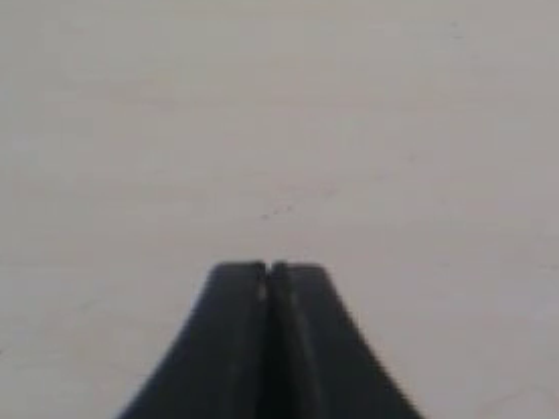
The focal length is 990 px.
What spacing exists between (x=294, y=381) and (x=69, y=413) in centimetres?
23.8

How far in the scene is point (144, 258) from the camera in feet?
1.191

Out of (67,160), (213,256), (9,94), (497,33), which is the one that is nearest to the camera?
(213,256)

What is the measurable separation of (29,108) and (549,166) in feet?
0.717

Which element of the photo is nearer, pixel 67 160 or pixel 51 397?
pixel 51 397

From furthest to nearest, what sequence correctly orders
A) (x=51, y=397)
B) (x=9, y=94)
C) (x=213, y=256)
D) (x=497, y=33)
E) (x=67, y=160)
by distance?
1. (x=497, y=33)
2. (x=9, y=94)
3. (x=67, y=160)
4. (x=213, y=256)
5. (x=51, y=397)

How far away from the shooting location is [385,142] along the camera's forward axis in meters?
0.411

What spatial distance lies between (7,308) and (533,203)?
0.196 metres

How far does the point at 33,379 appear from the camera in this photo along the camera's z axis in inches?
12.79

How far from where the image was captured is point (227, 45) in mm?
462

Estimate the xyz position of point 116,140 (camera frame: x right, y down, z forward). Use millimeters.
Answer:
(-67, -28, 411)

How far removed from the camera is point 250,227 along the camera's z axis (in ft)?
1.228

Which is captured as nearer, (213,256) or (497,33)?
(213,256)

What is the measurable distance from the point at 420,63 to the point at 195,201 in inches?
5.27

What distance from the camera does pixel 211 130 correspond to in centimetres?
41.6

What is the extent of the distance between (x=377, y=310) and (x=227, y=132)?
11.0cm

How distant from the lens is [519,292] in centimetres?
35.2

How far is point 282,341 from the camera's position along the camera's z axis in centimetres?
9.8

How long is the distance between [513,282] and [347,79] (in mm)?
130

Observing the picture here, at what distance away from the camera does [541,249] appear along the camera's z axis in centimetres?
36.6

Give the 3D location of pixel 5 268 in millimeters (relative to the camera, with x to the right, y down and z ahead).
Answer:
(-97, 20, 360)

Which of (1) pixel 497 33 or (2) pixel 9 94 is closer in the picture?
(2) pixel 9 94

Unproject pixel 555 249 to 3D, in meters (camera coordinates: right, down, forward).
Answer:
(0.099, 0.014, 0.366)
